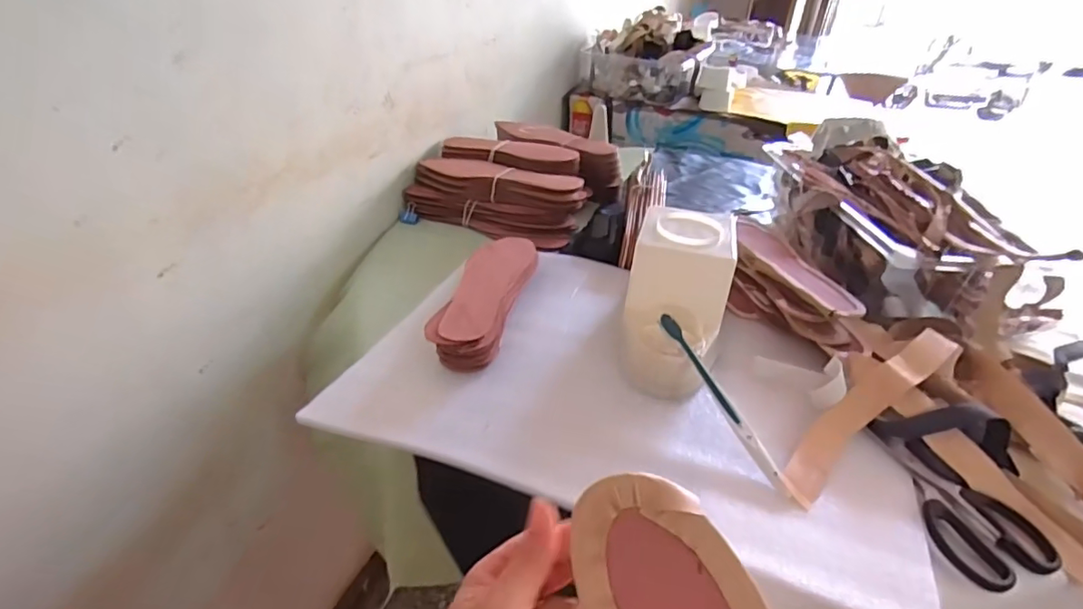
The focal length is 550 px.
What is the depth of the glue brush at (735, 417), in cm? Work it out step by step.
Opposite edges: (661, 314), (806, 510)
Actual size across the line of sight ≈ 21.1 cm
Apparent size = √((806 − 661)² + (510 − 314)²) = 244 px
Depth = focal length × actual size ÷ apparent size = 550 × 21.1 ÷ 244 = 47.6 cm
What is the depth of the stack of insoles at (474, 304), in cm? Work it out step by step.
Opposite edges: (526, 239), (443, 366)
Actual size across the line of sight ≈ 17.1 cm
Apparent size = √((526 − 443)² + (366 − 239)²) = 152 px
Depth = focal length × actual size ÷ apparent size = 550 × 17.1 ÷ 152 = 61.9 cm
